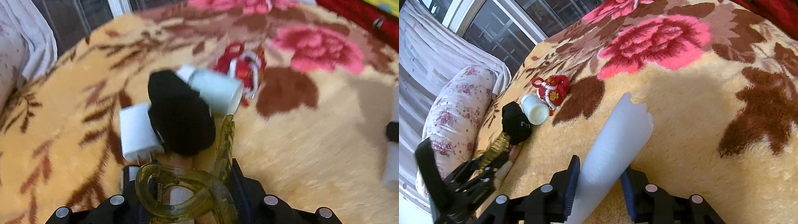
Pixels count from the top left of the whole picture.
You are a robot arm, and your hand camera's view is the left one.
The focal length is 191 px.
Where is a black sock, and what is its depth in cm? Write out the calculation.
Pixel: (180, 116)
Endpoints: (155, 71), (200, 152)
Size in the image = √((200 - 155)² + (152 - 71)²) = 93 px
Physical size ≈ 8.3 cm
Distance from the camera = focal length · physical size / size in the image = 191 · 8.3 / 93 = 17.0 cm
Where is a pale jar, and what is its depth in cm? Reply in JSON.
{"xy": [216, 87], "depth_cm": 18.4}
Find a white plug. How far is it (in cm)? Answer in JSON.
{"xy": [136, 131], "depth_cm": 17.7}
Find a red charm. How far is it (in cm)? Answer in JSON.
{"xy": [247, 67], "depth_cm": 19.6}
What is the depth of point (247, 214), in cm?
7.3
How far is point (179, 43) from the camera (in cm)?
33.2
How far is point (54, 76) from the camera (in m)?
0.350
